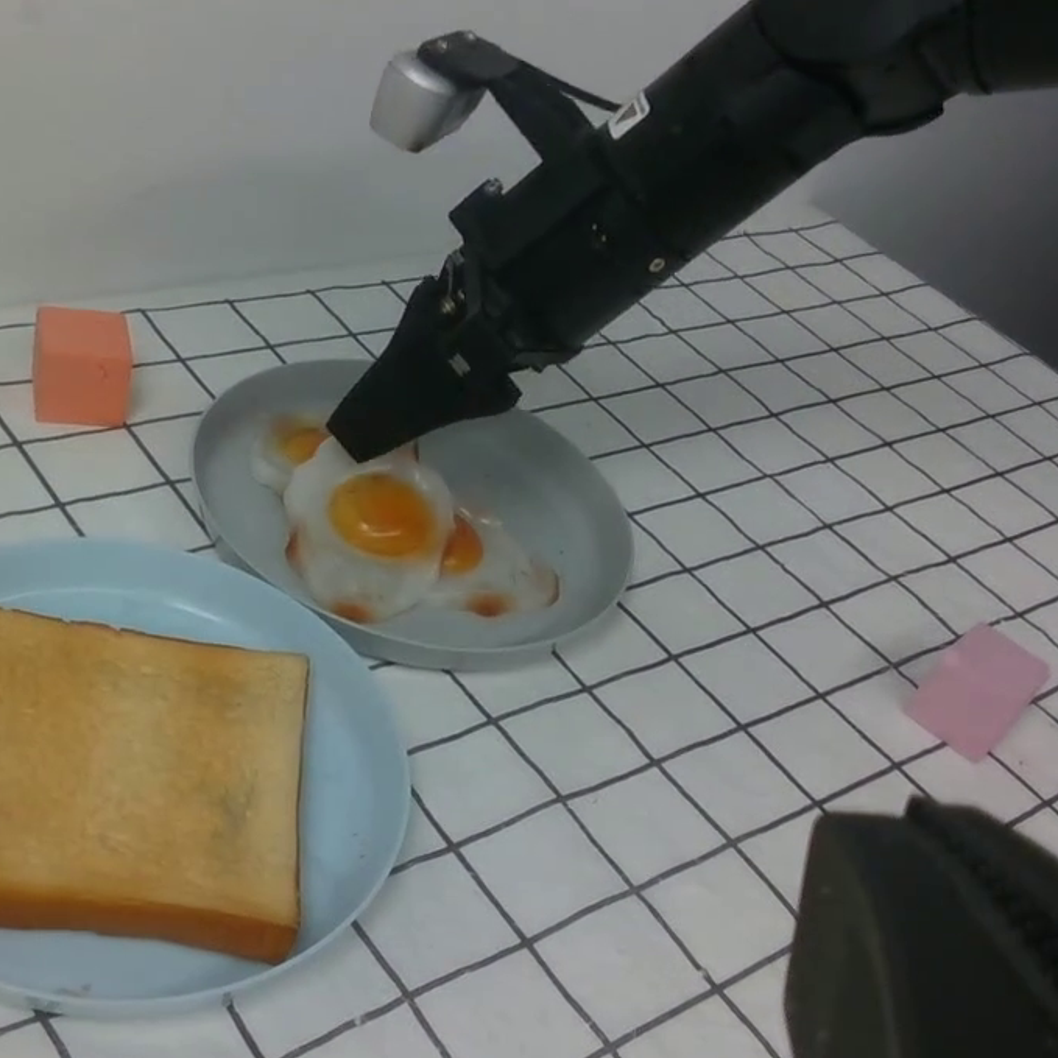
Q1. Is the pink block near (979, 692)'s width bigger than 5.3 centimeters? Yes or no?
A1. No.

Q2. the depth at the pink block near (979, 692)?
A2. Close to 55.5 centimeters.

